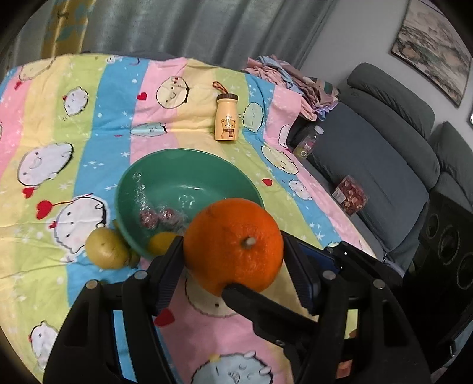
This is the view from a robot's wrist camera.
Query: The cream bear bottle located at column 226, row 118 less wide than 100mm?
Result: Yep.
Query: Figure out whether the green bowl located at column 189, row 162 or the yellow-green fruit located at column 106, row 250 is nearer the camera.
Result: The yellow-green fruit.
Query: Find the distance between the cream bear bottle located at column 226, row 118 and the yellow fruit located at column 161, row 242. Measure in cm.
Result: About 38.8cm.
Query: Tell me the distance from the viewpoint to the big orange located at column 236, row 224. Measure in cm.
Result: About 9.5cm.
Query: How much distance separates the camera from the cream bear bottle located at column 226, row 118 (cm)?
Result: About 47.4cm.
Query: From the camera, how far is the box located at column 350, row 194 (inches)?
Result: About 22.1in.
